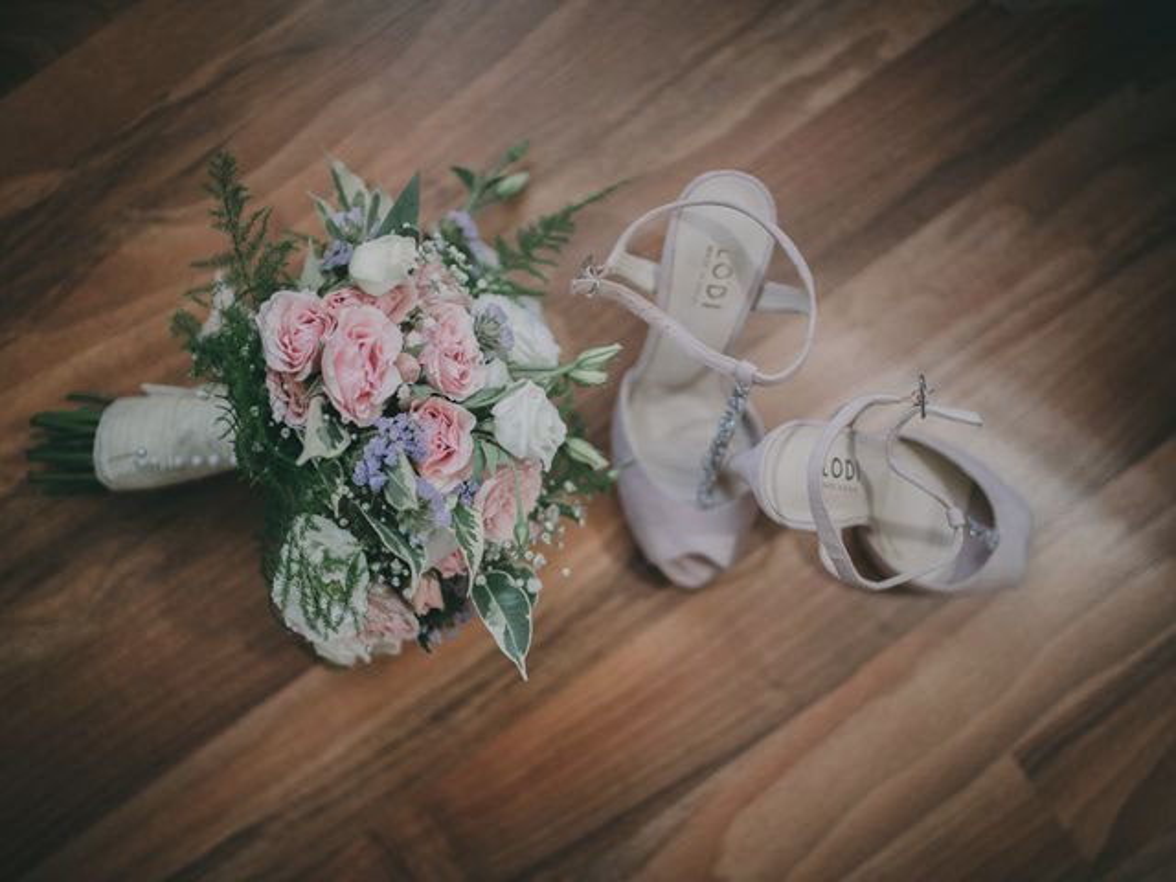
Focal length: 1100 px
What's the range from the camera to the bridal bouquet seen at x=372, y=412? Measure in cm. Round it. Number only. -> 46
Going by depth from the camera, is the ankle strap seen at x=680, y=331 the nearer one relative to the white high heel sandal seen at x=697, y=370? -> yes
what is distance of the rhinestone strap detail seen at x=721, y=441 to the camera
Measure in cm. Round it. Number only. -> 61
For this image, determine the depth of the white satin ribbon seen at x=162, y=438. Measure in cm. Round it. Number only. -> 61
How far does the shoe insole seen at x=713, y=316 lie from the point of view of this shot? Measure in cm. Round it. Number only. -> 63
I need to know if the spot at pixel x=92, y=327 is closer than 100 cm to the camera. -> yes
